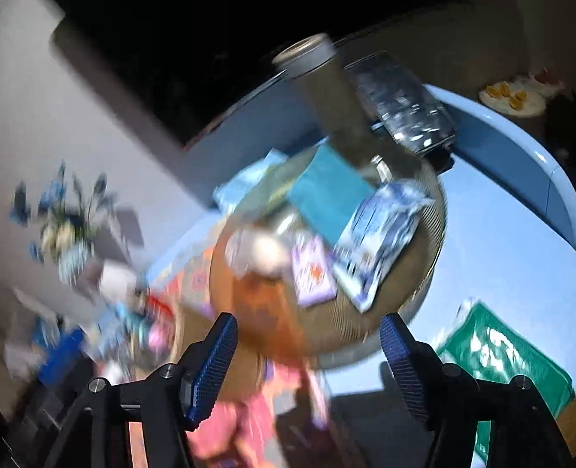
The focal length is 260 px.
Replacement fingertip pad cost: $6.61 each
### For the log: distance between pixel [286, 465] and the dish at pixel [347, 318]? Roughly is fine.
~17 centimetres

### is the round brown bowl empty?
No, there are several small packets and other items in it.

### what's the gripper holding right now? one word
Nothing

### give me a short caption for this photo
A black gripper reaches toward a round brown bowl of small packets on a cluttered table.

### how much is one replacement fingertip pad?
One replacement fingertip pad costs $6.61.

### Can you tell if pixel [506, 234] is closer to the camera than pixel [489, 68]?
yes

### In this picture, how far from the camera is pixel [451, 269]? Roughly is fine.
~23 centimetres

